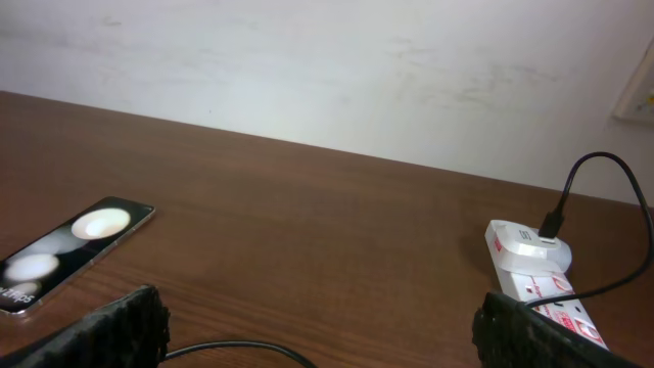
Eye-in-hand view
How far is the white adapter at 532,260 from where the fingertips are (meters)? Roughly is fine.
0.31 meters
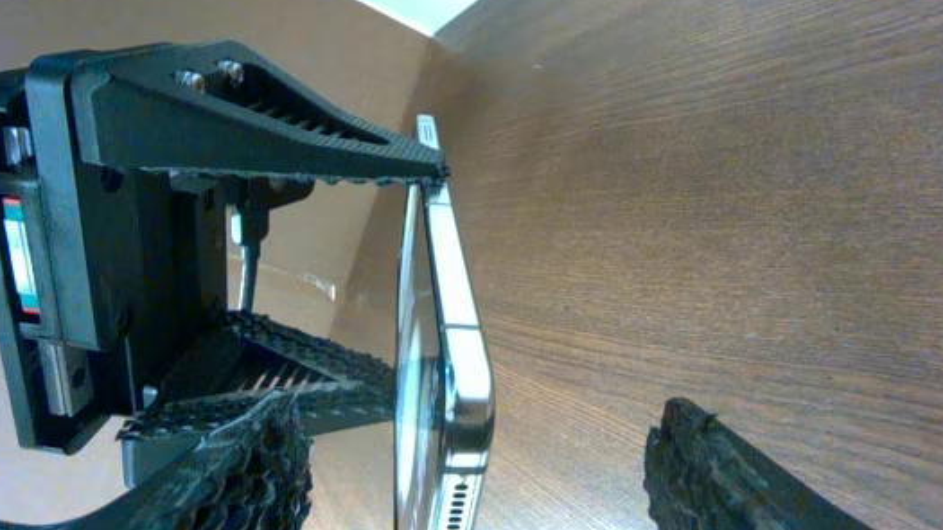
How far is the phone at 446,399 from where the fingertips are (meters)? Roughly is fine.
0.02 meters
